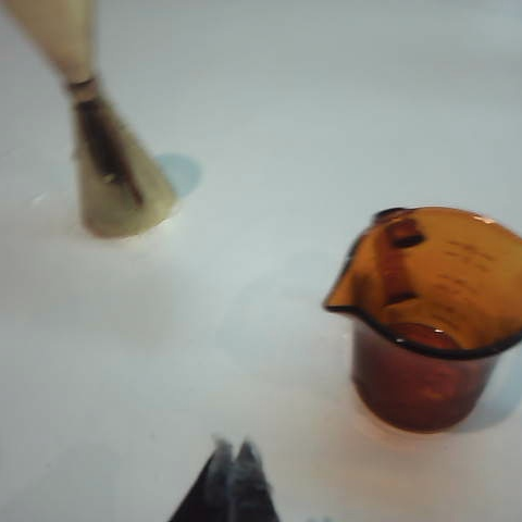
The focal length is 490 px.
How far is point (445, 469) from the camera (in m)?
0.172
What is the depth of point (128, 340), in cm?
21.6
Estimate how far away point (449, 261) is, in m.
0.178
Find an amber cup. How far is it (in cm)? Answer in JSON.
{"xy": [442, 287], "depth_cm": 18.9}
